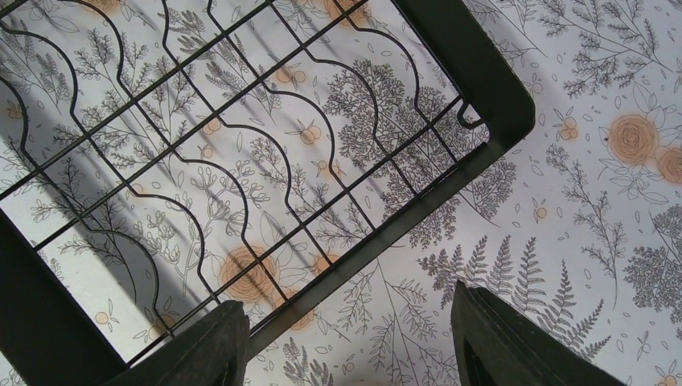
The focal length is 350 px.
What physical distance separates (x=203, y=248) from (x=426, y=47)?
0.214 m

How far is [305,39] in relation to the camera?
0.247m

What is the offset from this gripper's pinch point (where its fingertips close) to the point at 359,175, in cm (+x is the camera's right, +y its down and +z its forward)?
(1.1, -4.8, 15.3)

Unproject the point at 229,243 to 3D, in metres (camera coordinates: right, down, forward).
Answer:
(-0.079, 0.033, 0.241)

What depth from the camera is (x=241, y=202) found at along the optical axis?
0.793ft

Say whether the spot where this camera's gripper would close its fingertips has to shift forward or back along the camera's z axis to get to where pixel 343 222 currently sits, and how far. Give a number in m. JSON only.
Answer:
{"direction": "forward", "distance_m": 0.151}

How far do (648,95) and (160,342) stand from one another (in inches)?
15.95

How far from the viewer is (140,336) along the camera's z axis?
23.5cm

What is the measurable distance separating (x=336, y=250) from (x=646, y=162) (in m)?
0.248

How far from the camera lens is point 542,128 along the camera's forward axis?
0.259 metres

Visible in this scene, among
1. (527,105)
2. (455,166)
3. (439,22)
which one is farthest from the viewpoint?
(455,166)

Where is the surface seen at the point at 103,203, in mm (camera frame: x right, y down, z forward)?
(-164, 5, 235)

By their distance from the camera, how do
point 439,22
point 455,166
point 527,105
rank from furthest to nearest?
1. point 455,166
2. point 439,22
3. point 527,105

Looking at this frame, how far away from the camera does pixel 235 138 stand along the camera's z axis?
0.795ft

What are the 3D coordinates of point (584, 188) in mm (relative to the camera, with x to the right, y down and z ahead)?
(183, -6, 259)

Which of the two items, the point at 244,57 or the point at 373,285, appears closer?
the point at 244,57

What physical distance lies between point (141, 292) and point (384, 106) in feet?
0.702

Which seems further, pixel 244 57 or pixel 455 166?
pixel 455 166

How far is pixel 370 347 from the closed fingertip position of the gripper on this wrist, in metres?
0.168

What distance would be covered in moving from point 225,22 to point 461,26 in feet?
0.527

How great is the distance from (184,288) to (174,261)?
0.064ft

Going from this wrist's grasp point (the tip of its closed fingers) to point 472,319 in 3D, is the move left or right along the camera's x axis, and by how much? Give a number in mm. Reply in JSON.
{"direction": "right", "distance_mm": 28}

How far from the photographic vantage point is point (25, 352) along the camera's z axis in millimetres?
184

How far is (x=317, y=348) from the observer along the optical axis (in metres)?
0.243

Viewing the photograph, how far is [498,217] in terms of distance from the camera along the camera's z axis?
0.254 meters

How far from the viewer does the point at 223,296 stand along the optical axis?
240 millimetres
